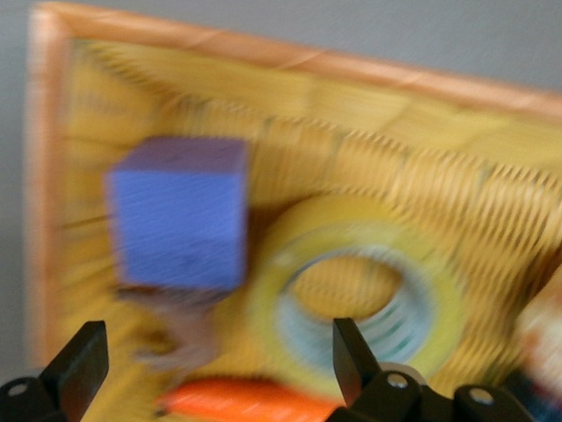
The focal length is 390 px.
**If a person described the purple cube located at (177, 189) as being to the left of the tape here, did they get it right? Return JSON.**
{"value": "yes"}

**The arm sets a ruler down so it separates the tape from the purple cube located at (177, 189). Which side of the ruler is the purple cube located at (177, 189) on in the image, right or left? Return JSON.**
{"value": "left"}

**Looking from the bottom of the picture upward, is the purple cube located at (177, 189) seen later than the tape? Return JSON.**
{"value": "yes"}

